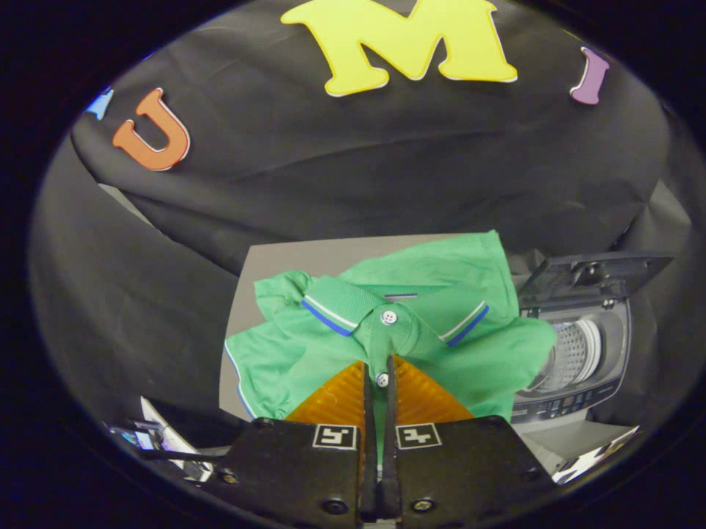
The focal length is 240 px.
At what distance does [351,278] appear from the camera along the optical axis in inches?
10.24

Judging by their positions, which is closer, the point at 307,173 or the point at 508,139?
the point at 508,139

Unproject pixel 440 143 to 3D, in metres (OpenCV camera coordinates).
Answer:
(0.193, -0.327, 0.457)

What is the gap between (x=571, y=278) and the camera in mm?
242

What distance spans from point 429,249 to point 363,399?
0.205 meters

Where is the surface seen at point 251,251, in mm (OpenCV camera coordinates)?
(-168, -25, 368)

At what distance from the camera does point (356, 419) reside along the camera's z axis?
0.077m

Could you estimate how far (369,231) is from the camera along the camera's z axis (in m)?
0.844

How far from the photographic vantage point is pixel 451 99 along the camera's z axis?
0.323m

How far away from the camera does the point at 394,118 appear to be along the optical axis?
39.7 centimetres

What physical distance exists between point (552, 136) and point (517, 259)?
2.365ft

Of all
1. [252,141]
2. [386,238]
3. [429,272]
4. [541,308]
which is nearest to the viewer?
[429,272]

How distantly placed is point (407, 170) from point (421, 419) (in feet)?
2.010

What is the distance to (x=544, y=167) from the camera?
46.6cm

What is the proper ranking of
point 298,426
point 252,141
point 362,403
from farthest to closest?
point 252,141 → point 362,403 → point 298,426

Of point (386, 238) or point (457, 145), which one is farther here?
point (457, 145)

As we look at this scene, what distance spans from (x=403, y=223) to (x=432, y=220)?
0.330 feet

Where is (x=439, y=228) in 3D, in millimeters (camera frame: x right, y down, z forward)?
(308, -152, 805)

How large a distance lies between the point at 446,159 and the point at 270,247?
18.74 inches

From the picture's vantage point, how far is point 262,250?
35.8 centimetres

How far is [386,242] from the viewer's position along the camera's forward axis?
0.283 m

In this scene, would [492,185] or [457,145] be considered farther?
[492,185]

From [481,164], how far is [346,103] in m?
0.387
